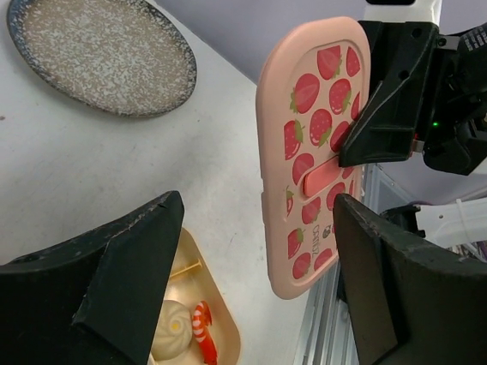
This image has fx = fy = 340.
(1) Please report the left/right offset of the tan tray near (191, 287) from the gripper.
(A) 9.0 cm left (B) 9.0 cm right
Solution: A
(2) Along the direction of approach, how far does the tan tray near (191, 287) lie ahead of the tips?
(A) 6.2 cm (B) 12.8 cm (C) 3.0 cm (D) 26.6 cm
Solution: A
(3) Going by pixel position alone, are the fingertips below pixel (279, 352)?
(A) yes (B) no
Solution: B
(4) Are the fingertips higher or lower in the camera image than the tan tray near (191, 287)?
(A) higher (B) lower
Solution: A
